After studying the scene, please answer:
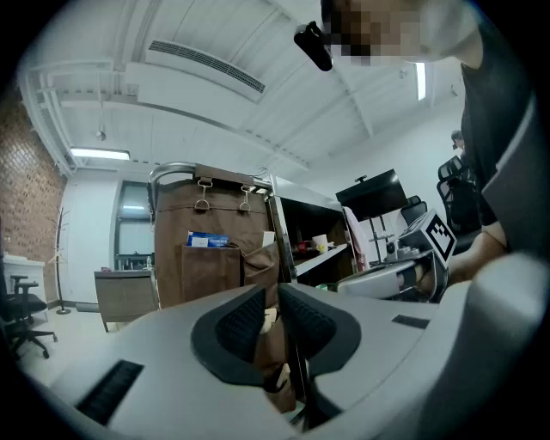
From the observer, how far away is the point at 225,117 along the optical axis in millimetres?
1522

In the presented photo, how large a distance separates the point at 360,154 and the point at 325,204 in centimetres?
324.0

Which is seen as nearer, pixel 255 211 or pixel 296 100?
pixel 255 211

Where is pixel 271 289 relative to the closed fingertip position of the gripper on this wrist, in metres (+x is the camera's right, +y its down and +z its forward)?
(-0.012, 0.121, 0.186)

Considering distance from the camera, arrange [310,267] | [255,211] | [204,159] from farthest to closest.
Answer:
1. [204,159]
2. [310,267]
3. [255,211]

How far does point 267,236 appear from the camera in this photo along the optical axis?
0.281 metres

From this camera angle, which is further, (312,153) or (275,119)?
(312,153)

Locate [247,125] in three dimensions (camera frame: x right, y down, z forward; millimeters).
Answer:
(-478, -1666, 2020)

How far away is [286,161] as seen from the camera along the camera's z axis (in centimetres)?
309.7

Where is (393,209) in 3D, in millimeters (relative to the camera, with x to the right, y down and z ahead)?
(2463, -190, 2121)

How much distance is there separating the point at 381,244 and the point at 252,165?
11.331 ft

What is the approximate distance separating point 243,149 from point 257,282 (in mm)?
2719

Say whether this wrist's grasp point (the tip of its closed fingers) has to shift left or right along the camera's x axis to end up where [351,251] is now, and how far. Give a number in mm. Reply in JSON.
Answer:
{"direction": "right", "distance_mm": 581}

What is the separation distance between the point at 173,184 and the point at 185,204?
6.2 centimetres

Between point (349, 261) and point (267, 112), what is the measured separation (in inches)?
94.97

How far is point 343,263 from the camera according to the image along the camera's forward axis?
2.976ft

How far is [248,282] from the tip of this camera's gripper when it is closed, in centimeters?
16.3

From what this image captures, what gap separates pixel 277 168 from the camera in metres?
3.308

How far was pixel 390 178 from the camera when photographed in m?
2.136

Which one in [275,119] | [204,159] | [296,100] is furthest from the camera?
[204,159]

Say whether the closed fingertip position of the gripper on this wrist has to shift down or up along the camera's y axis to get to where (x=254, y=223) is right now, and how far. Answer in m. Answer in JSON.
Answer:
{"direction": "up", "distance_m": 0.041}

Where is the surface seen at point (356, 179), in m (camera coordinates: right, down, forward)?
(1.981, -0.946, 2.748)

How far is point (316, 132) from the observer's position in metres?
2.427

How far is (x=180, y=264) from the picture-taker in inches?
7.59

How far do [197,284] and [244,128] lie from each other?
2.594 meters

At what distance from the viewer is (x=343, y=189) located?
298.1 cm

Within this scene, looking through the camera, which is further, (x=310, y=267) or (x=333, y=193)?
(x=333, y=193)
